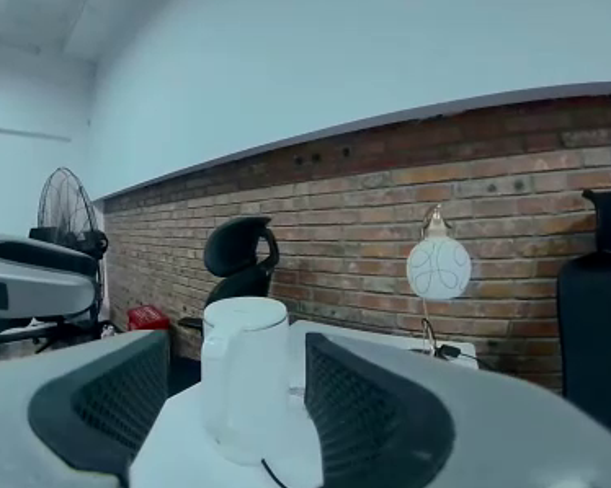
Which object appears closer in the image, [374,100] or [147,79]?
[374,100]

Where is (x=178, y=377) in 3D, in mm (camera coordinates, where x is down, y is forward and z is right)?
(596, 915, -509)

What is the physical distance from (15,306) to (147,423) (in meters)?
0.12

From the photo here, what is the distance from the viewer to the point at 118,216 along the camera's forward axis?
1.83 m

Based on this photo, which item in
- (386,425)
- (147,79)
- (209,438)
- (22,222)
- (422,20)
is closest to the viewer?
(386,425)

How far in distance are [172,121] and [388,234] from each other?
47.21 inches

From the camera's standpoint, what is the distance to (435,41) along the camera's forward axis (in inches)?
22.18

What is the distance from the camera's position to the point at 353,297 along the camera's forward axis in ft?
2.96

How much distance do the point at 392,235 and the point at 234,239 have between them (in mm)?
506

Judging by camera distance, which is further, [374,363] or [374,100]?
[374,100]

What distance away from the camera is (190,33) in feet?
3.23

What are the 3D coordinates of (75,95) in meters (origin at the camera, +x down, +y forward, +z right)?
(-1.632, 1.652, -2.428)

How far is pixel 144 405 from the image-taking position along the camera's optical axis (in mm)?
70

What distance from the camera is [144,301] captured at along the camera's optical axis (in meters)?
1.66

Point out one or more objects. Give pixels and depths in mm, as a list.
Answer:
- kettle (249,377): 312 mm

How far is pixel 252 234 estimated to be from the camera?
732mm

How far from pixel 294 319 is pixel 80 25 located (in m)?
3.09

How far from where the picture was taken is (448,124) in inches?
27.79
